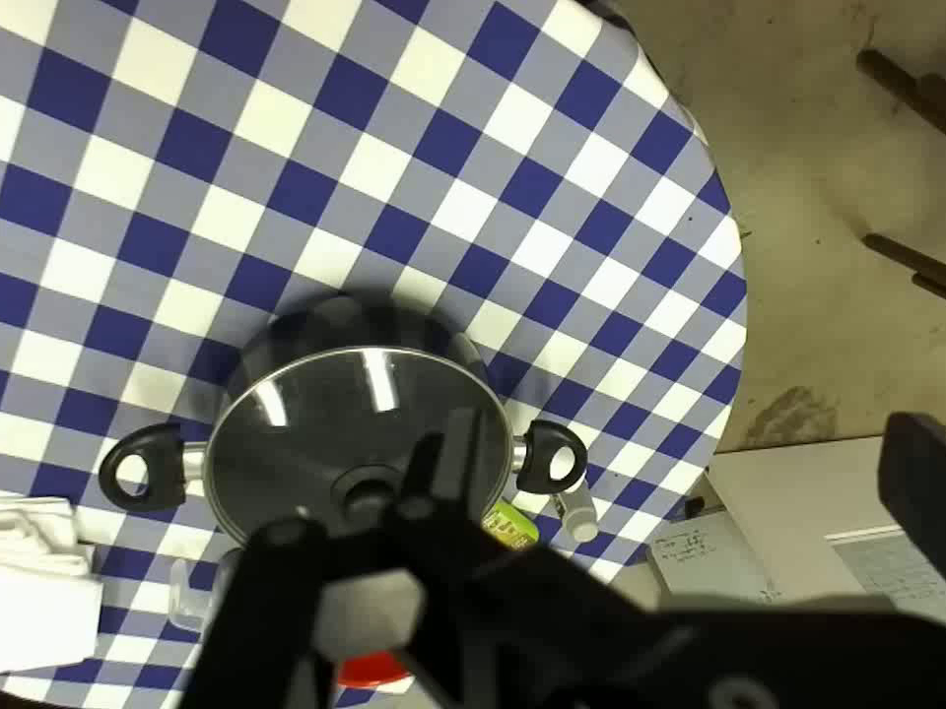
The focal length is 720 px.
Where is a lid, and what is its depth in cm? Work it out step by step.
Pixel: (308, 454)
Edge pixels: (207, 458), (506, 421)
Size in the image = √((506 − 207)² + (458 − 421)²) = 301 px
Physical size ≈ 23.0 cm
Distance from the camera = focal length × physical size / size in the image = 720 × 23.0 / 301 = 55.0 cm
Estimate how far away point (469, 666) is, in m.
0.099
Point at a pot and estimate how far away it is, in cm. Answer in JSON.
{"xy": [352, 380], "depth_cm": 53.6}
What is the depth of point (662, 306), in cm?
70.7
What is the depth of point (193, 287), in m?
0.580
